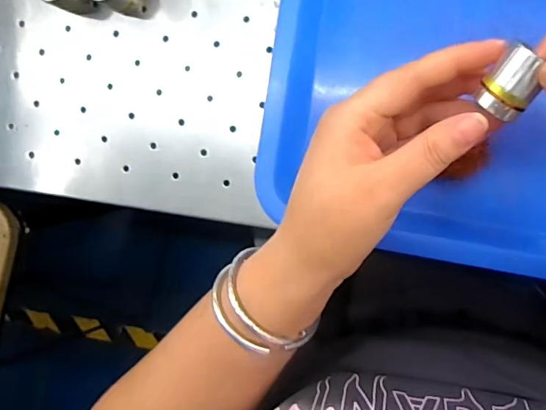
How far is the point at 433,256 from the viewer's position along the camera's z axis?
27.7 centimetres

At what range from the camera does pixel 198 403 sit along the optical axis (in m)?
0.280

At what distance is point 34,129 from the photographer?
1.224ft

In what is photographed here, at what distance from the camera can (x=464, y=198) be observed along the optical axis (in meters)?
0.279

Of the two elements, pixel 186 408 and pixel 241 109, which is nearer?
pixel 186 408

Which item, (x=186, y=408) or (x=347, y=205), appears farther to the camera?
(x=186, y=408)

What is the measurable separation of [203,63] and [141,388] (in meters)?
0.215

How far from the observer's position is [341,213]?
19.7 centimetres

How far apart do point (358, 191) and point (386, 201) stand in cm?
1.3

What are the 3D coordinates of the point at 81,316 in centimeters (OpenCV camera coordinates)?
(-44.2, 25.8, 116.3)

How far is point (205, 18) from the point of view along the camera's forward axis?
0.328m

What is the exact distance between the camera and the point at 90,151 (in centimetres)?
36.3

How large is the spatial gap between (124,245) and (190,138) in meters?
0.805

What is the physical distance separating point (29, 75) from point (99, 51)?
59 millimetres

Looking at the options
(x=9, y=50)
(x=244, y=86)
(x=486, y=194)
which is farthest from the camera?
(x=9, y=50)

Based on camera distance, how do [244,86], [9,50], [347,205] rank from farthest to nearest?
[9,50], [244,86], [347,205]

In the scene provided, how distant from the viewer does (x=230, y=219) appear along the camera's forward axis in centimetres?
33.9

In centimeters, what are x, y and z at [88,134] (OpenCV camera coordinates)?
(-13.7, -5.4, 36.1)

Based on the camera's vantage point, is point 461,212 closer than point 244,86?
Yes

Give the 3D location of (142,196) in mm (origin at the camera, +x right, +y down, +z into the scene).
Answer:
(-95, -7, 354)

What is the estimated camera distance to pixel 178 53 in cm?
33.6

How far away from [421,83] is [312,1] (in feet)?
0.417

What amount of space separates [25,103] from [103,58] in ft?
0.237
